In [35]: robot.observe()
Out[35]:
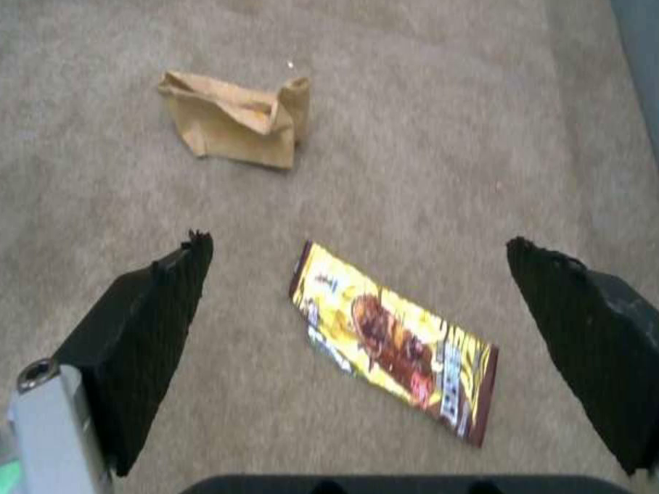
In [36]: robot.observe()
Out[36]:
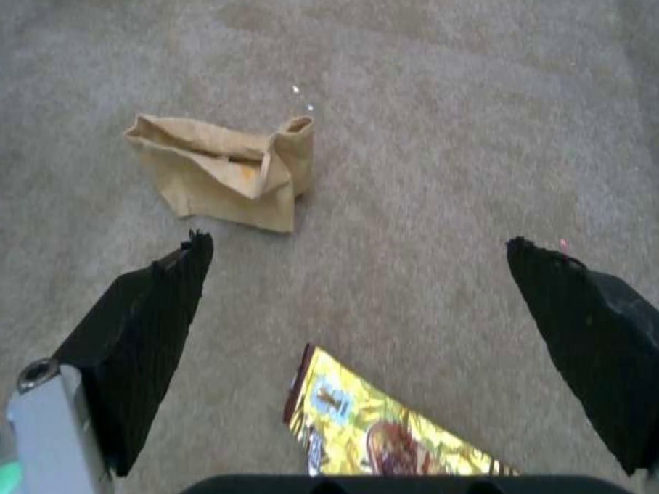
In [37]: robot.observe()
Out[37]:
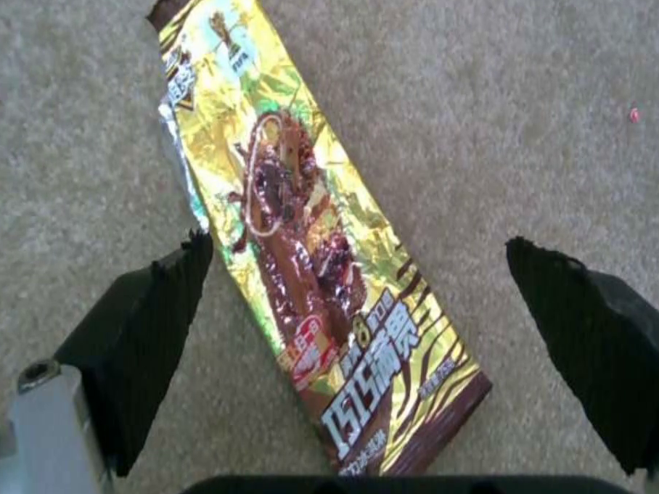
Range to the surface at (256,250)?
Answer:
Around 168 mm
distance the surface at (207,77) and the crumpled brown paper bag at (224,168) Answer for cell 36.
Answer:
Around 209 mm
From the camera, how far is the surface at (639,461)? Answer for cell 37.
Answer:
Around 74 mm
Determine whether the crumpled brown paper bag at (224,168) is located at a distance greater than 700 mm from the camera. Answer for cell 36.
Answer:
No
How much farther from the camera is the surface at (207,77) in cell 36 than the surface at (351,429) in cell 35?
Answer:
150 mm
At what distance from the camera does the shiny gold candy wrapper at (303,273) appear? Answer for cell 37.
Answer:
Around 169 mm
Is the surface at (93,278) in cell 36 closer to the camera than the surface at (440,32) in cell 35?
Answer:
Yes
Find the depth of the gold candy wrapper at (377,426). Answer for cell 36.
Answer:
Around 267 mm
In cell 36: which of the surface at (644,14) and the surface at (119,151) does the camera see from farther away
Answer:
The surface at (644,14)
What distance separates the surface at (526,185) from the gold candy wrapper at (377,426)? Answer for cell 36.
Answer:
Around 267 mm
